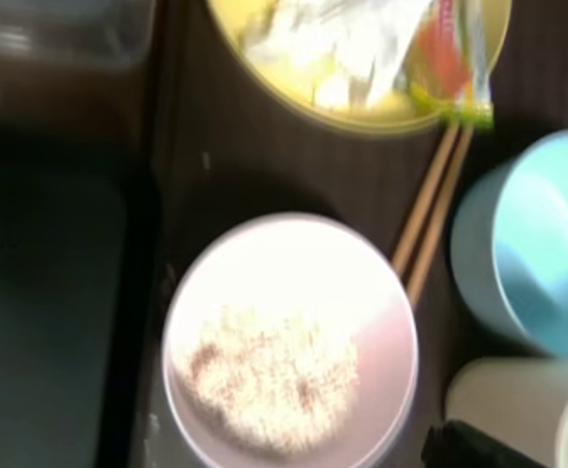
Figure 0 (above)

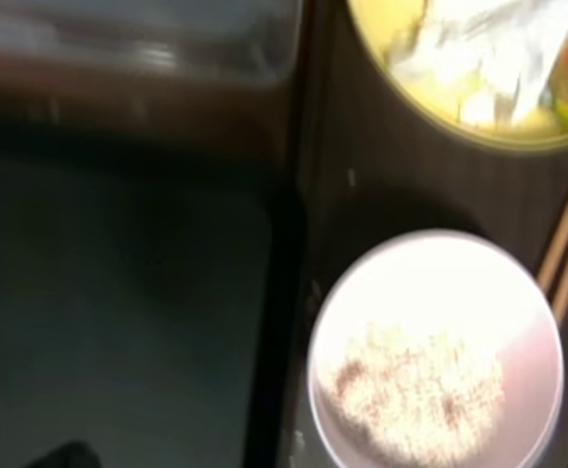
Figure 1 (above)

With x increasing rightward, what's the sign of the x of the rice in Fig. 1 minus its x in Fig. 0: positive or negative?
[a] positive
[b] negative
a

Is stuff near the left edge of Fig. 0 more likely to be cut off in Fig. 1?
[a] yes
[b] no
b

